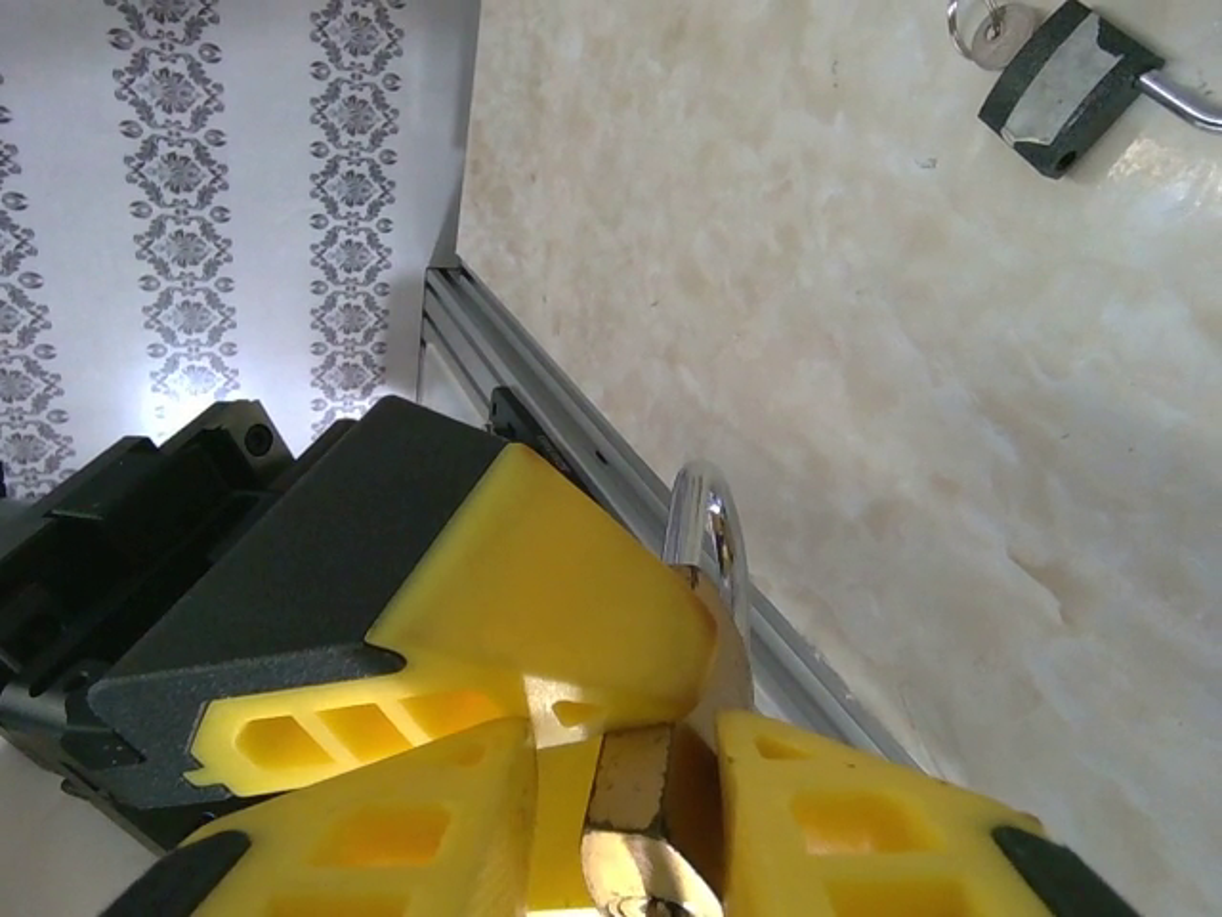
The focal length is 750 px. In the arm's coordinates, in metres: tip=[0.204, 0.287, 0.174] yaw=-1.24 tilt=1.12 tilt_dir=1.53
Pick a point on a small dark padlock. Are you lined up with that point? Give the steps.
Small dark padlock: pixel (1066, 86)
Where the gripper would land if lowered straight down: (616, 750)
Gap right in the image ~ -0.039 m, after correcting for the viewing angle (in raw pixels, the point is right of the landing spot)
Gap up in the image ~ 0.117 m
Image right, in the arm's axes = (cos(yaw), sin(yaw)) = (cos(-1.24), sin(-1.24)) = (0.325, -0.946)
Image up, in the arm's axes = (-sin(yaw), cos(yaw)) = (0.946, 0.325)
Move = gap right * image right + gap up * image up = -0.039 * (0.325, -0.946) + 0.117 * (0.946, 0.325) = (0.098, 0.075) m
New position = tip + move = (0.204, 0.287) + (0.098, 0.075) = (0.302, 0.362) m
Distance to move = sqrt(0.098**2 + 0.075**2) = 0.123 m
Lined up (within 0.02 m)? 0.123 >= 0.02, so no
